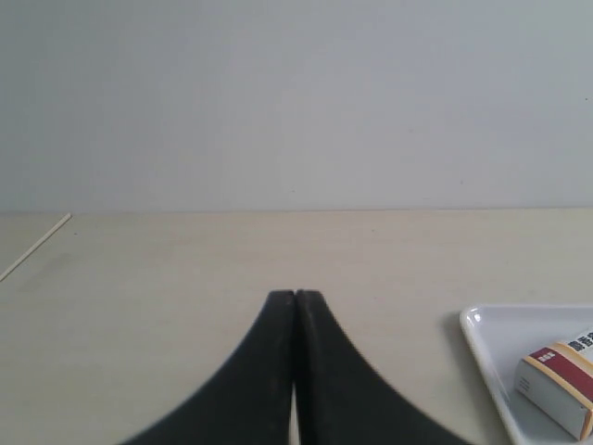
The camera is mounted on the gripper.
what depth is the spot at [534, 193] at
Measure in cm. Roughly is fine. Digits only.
72
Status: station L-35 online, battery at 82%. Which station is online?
Station L-35 is online.
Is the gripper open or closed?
It looks closed.
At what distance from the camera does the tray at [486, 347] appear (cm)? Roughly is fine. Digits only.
42
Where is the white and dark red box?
The box is in the shallow grey tray.
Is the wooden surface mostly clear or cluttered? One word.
Clear
